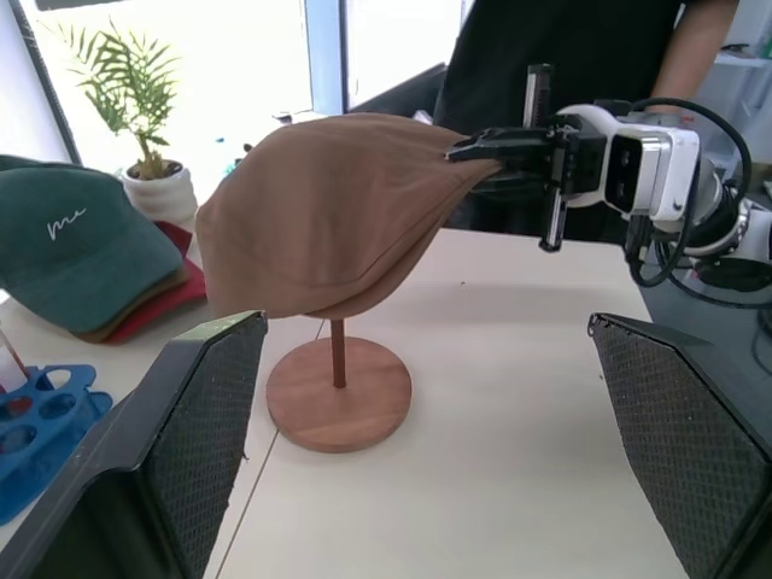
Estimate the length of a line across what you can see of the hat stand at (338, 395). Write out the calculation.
Actual size ~ 13.6 cm
Opposite edges: (267, 395), (410, 395)
Size in pixels = 410 - 267 = 143 px
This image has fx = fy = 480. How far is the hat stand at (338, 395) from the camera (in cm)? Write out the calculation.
Depth = focal length * actual size / size in pixels = 480 * 13.6 / 143 = 45.7 cm
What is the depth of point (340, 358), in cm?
43.6
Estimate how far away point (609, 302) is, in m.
0.59
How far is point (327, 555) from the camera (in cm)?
34.5
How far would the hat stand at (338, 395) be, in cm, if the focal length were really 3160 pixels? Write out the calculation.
Depth = focal length * actual size / size in pixels = 3160 * 13.6 / 143 = 300.5 cm
